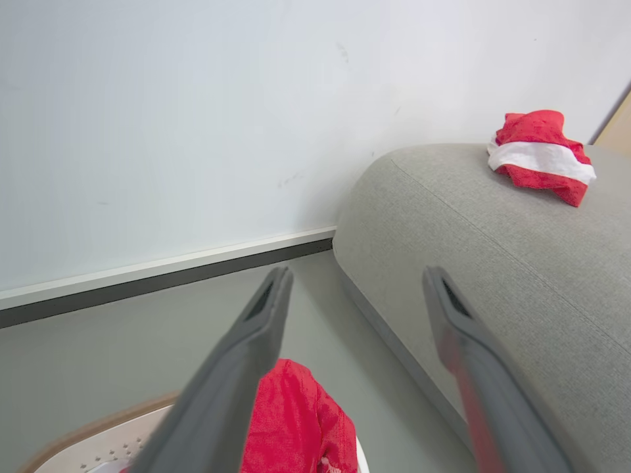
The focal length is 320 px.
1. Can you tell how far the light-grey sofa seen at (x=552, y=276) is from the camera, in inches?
About 13.3 in.
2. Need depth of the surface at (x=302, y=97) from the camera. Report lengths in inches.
Its depth is about 21.1 in.
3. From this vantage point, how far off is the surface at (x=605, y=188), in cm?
Around 48.6 cm.
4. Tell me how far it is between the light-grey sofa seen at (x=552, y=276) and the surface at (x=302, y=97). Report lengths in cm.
Best guess: 44.7 cm.
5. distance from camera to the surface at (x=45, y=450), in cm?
Around 28.1 cm.
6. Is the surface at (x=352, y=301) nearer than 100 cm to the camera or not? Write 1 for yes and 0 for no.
1
